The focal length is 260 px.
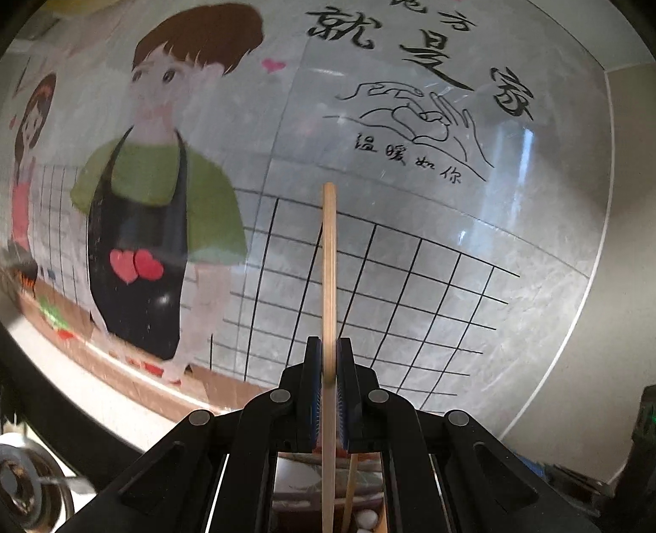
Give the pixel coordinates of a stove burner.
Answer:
[19,489]

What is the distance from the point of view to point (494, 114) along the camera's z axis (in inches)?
6.86

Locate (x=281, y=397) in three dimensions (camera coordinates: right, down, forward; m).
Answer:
(-0.015, 0.041, 0.074)

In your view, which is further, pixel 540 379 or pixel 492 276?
pixel 540 379

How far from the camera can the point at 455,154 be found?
18.8cm

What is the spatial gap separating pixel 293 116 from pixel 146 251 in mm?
190

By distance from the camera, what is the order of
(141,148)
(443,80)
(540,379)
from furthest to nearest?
(540,379)
(141,148)
(443,80)

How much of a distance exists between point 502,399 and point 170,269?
16.69 inches

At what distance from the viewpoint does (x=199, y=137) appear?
0.190 m

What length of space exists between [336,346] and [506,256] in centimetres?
19.5

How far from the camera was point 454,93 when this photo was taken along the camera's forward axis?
0.566 ft

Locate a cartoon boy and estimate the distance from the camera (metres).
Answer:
(155, 178), 0.200 metres

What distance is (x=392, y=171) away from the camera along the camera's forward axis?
0.195 m

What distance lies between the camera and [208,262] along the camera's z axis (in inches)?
8.66

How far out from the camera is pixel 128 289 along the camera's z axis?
0.232 m

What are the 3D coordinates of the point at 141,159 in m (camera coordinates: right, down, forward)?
(-0.183, -0.108, 0.195)

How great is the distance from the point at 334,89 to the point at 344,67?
0.93 inches

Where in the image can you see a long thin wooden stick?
[329,268]

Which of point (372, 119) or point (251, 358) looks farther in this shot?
point (251, 358)

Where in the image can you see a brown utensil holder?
[298, 507]

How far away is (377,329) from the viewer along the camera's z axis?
232 mm
